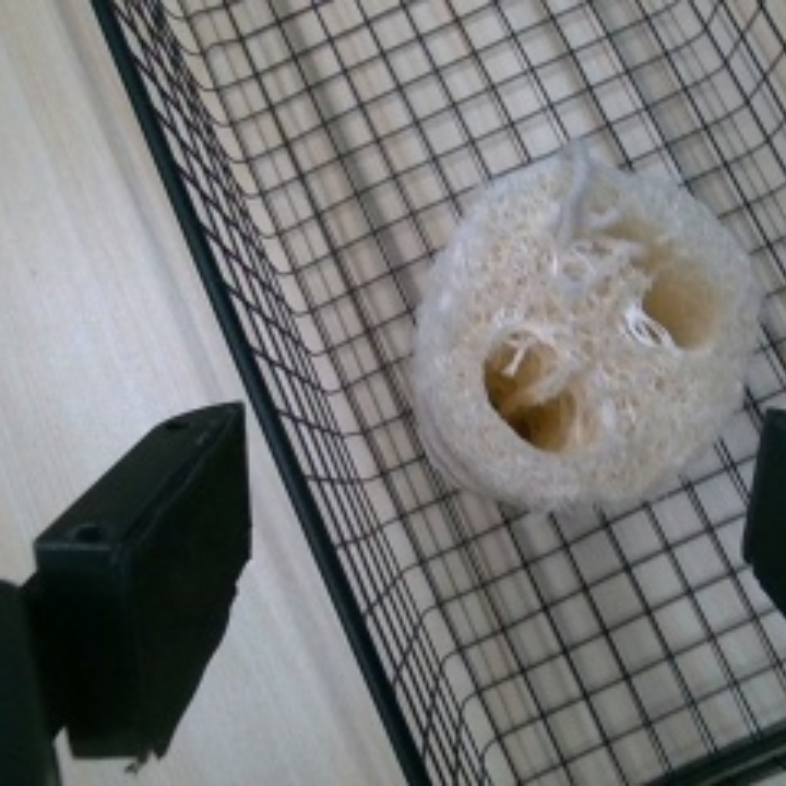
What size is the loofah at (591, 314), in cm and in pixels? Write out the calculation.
True span ≈ 6.2 cm
Opposite edges: (522, 510), (642, 174)
Span in the image = √((642 − 522)² + (510 − 174)²) = 357 px
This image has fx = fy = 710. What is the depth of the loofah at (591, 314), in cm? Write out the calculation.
Depth = focal length × true span / span in the image = 710 × 6.2 / 357 = 12.3 cm
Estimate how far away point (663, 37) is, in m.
0.21
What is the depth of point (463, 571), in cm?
20.0
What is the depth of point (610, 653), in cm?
19.5
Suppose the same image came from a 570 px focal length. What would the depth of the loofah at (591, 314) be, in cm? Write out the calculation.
Depth = focal length × true span / span in the image = 570 × 6.2 / 357 = 9.9 cm
